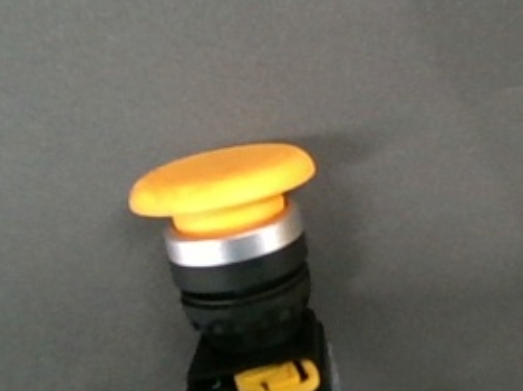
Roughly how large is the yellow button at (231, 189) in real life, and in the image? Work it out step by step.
True size ≈ 3.8 cm
Opposite edges: (134, 212), (315, 171)
Size in pixels = √((315 - 134)² + (212 - 171)²) = 186 px
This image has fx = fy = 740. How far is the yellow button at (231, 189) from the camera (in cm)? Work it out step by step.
Depth = focal length × true size / size in pixels = 740 × 3.8 / 186 = 15.1 cm
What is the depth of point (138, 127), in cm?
17.3
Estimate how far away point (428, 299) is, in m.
0.19
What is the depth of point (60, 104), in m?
0.17
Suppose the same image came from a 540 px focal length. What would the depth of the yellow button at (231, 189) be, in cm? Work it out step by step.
Depth = focal length × true size / size in pixels = 540 × 3.8 / 186 = 11.0 cm
